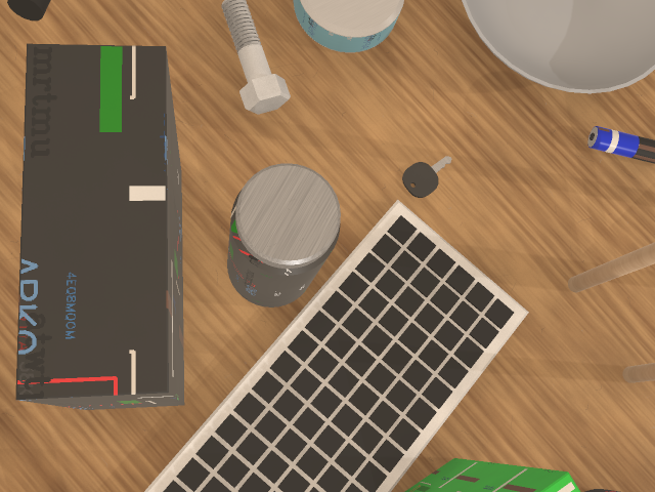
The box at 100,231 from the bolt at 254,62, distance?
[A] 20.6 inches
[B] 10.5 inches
[B]
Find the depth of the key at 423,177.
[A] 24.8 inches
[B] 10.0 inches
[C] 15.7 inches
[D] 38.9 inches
[A]
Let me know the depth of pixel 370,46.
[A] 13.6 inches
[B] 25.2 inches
[B]
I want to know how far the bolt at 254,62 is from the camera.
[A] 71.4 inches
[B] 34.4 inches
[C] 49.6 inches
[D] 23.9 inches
[D]
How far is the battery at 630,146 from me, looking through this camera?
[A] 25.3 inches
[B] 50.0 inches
[A]
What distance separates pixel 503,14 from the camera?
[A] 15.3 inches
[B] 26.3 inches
[B]
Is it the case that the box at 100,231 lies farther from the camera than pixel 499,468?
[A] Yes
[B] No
[B]
